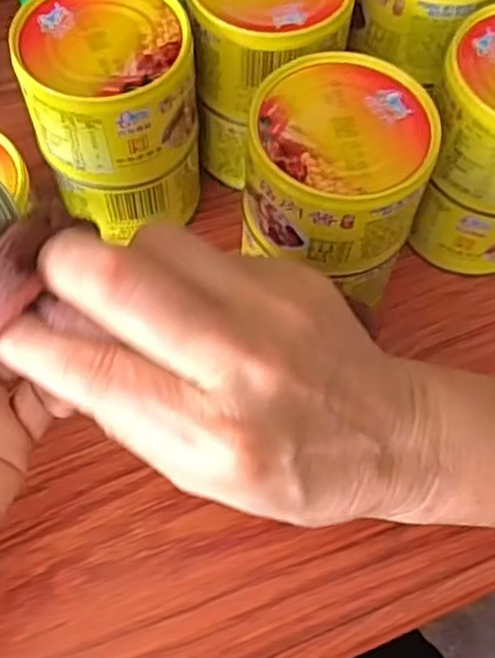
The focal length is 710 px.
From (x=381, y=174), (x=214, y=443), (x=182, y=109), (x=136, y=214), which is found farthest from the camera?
(x=136, y=214)

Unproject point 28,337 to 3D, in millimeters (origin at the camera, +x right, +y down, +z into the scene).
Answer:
(-62, 3, 198)

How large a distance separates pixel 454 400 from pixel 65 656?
0.176 metres

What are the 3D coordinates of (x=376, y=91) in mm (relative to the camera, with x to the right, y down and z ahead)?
(51, -93, 286)

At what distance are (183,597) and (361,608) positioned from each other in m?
0.072

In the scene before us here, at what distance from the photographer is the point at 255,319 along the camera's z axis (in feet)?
0.629

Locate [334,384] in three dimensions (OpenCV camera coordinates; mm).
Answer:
(25, 16, 207)

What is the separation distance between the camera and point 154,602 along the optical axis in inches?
10.85

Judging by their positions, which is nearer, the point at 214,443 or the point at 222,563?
the point at 214,443

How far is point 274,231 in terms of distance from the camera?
0.938 ft

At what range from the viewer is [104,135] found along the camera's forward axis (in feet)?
0.934

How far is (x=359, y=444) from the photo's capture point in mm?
216

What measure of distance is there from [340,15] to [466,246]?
0.118 m

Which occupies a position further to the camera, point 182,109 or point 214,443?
point 182,109

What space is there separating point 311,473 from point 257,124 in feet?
0.454

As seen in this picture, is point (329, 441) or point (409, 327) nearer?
point (329, 441)

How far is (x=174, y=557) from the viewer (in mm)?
288

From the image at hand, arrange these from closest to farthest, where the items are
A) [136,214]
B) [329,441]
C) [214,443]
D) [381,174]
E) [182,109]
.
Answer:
[214,443] → [329,441] → [381,174] → [182,109] → [136,214]

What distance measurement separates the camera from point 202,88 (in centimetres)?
33.4

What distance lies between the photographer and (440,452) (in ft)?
0.766

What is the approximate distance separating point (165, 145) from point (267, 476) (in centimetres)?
16.8

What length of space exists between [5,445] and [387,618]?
6.45 inches

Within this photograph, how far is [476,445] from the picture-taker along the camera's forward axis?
0.238 meters
